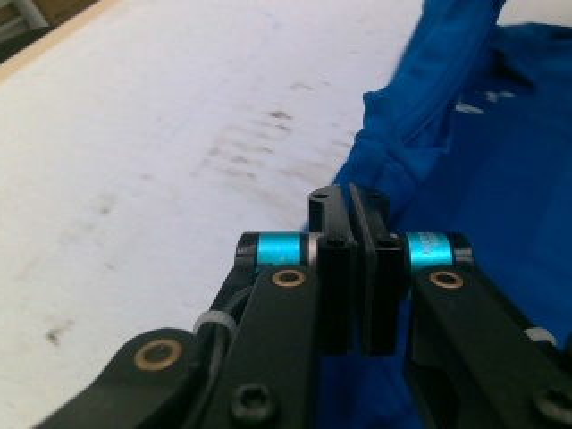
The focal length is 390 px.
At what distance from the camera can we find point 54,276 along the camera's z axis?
21.8 cm

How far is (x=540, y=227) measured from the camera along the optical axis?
18.3 cm

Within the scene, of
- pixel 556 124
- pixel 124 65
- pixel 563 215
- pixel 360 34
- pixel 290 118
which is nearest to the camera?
pixel 563 215

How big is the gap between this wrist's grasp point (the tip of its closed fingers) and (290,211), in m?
0.107

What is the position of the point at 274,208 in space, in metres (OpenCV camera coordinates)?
(-0.006, -0.004, 0.220)

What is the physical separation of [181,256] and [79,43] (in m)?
0.311

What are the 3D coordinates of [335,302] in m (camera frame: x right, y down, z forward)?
(0.011, 0.020, 0.086)

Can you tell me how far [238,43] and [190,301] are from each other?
251 millimetres

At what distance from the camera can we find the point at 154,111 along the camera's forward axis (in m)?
0.301

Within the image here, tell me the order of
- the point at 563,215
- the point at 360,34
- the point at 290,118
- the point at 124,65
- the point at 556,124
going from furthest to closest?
the point at 124,65 > the point at 360,34 > the point at 290,118 > the point at 556,124 > the point at 563,215

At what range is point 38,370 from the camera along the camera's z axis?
0.185 metres

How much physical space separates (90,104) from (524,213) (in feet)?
1.061

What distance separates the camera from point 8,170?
0.285 metres

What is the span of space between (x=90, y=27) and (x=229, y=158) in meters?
0.290

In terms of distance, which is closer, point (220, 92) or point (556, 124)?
point (556, 124)

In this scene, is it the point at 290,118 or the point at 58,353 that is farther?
the point at 290,118

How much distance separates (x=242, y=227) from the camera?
0.709ft

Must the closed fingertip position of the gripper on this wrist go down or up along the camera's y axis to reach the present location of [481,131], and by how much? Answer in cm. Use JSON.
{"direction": "up", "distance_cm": 5.6}

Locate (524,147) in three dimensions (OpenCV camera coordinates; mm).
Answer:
(137, -39, 213)

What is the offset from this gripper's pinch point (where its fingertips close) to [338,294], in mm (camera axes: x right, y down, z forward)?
(-6, 11, -26)

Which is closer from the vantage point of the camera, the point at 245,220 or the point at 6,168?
the point at 245,220

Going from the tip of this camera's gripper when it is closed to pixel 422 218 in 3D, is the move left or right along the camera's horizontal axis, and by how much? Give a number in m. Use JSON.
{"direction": "right", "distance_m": 0.053}

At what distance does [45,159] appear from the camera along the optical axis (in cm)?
28.6

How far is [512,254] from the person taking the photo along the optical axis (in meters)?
0.177

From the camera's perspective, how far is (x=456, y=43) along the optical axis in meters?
0.173

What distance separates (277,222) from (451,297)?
0.493 feet

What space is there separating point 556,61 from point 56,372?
1.116ft
